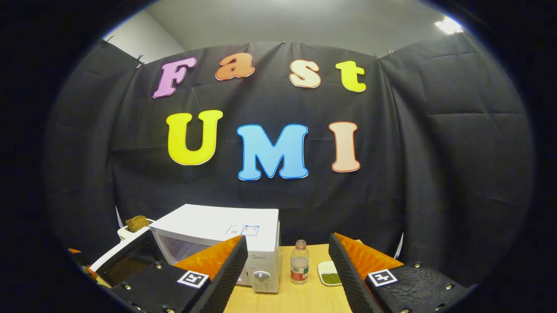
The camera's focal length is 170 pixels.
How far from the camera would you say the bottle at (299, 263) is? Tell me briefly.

The camera is separated from the bottle at (299, 263) by 14.7 in.

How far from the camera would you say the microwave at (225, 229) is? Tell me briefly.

The camera is separated from the microwave at (225, 229) by 15.9 in.

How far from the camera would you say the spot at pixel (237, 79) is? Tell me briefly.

The camera is separated from the spot at pixel (237, 79) by 31.7 in.

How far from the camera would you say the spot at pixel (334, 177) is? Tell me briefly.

The camera is separated from the spot at pixel (334, 177) by 30.9 in.

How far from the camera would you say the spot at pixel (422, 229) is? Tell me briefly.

The camera is separated from the spot at pixel (422, 229) by 19.5 in.

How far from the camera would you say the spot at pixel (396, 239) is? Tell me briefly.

The camera is separated from the spot at pixel (396, 239) by 29.0 in.

